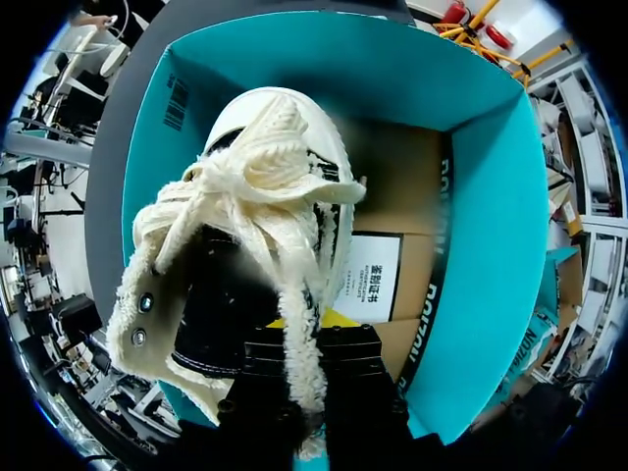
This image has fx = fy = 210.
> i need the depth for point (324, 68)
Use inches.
5.0 in
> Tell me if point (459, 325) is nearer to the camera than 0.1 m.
no
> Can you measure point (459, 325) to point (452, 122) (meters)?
0.227 m
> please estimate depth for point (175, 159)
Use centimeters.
12.5 cm
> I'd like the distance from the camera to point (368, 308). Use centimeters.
24.1 cm
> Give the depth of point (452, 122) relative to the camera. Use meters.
0.176 m
